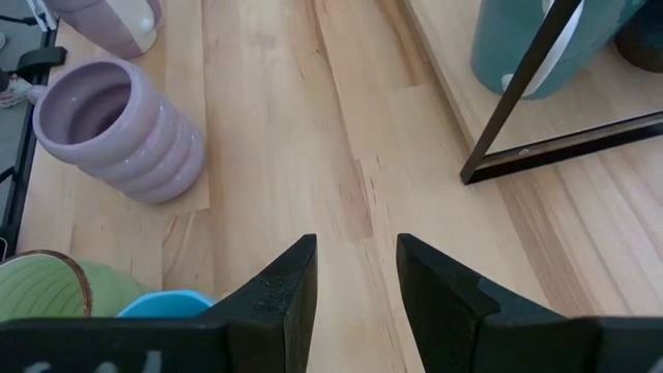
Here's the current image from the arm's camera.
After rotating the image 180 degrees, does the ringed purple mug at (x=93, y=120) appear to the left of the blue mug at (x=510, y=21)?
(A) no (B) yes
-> (A)
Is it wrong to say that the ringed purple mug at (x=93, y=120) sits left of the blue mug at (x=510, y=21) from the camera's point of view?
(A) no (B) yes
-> (A)
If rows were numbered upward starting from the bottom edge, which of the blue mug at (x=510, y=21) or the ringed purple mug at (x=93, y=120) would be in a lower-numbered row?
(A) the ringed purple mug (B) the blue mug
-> (A)
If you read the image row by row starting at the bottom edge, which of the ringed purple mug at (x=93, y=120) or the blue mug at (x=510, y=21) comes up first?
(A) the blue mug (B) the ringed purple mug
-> (B)
